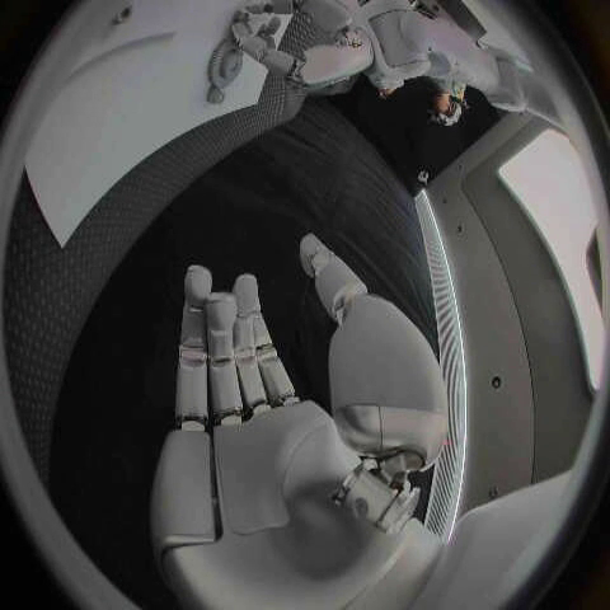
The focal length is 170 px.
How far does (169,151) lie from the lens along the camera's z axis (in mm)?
154

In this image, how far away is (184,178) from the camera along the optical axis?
0.22 metres

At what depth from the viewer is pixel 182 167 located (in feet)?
0.65

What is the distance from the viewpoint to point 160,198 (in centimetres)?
19.1

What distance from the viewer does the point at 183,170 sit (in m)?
0.21

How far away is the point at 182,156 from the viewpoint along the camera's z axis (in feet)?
0.61

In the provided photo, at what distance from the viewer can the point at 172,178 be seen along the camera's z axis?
0.19 metres
